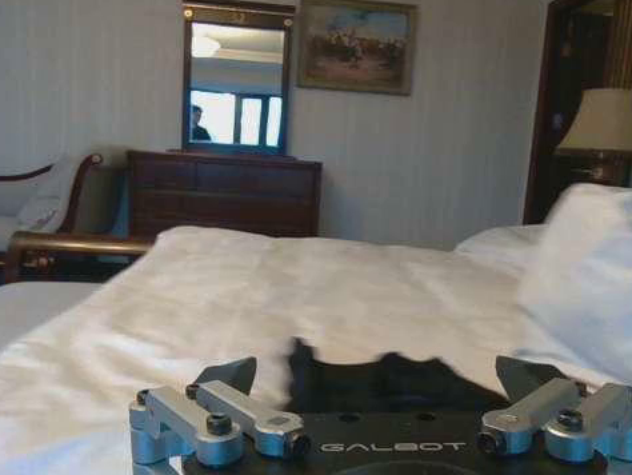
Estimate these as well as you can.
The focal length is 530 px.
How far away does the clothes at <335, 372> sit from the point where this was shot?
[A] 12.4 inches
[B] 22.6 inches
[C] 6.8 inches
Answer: B
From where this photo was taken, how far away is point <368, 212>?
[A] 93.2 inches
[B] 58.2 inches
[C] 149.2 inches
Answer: C
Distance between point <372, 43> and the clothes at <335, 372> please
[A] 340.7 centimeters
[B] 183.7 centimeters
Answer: A
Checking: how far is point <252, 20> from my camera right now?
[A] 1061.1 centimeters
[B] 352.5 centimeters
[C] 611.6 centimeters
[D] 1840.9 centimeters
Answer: B
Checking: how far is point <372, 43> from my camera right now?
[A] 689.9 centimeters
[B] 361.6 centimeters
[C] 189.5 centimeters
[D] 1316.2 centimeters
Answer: B
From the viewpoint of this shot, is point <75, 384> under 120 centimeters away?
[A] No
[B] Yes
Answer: B
